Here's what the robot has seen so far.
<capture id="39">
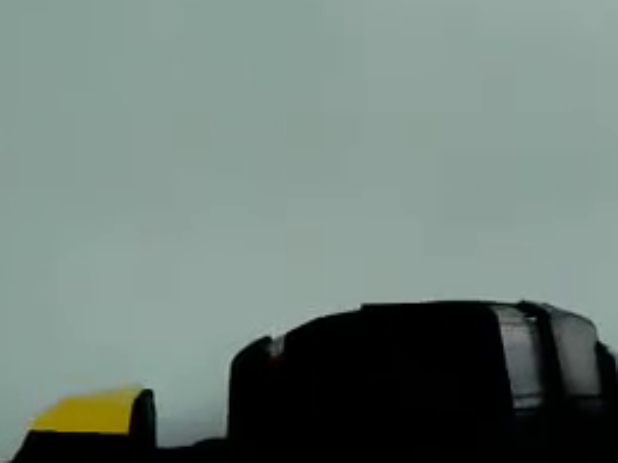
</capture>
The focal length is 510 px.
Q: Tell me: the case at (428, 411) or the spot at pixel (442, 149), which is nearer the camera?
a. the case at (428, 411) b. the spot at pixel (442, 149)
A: a.
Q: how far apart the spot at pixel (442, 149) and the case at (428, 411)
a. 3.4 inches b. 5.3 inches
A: b.
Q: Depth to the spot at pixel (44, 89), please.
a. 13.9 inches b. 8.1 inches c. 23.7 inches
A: b.
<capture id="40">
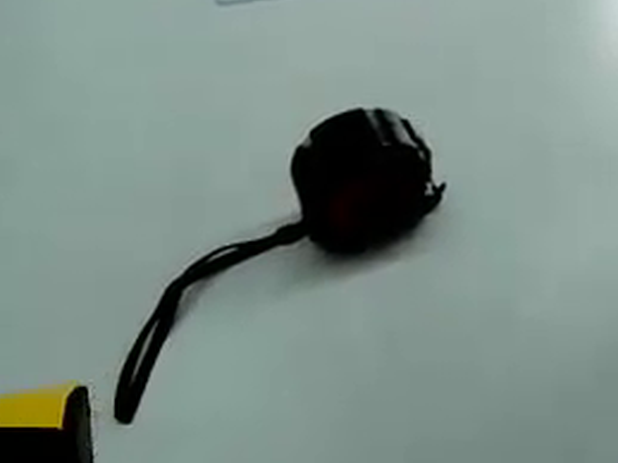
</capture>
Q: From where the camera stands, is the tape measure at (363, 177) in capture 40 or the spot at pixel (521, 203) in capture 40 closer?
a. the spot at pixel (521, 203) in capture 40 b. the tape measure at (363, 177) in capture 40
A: b.
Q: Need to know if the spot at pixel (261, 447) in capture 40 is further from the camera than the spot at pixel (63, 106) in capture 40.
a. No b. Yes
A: a.
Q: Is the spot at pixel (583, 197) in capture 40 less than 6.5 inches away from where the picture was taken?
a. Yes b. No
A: b.
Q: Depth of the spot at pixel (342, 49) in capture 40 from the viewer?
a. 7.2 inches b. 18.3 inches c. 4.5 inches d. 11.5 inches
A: b.
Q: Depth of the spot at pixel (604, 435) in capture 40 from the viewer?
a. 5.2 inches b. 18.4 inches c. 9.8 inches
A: c.
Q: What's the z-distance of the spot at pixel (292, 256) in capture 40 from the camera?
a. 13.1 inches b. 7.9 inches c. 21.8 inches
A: a.
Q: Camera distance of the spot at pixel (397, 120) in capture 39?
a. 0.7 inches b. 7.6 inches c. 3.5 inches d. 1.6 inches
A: b.
